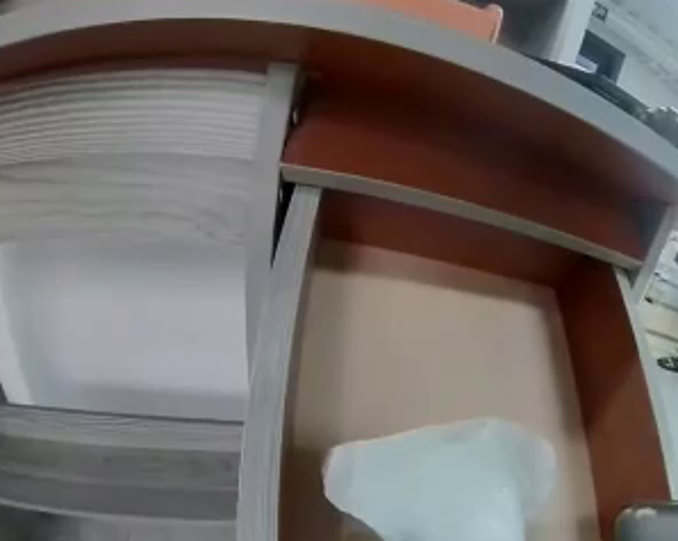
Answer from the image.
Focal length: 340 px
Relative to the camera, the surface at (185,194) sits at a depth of 15.8 cm.
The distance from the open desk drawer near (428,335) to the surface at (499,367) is 4.7 cm.
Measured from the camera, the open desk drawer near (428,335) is 18.7 cm away.
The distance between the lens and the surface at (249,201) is 15.8 cm.
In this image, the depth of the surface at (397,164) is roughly 15.7 cm.
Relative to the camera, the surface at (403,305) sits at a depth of 19.8 cm.
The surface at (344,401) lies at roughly 16.0 cm from the camera.
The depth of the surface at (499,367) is 17.8 cm.
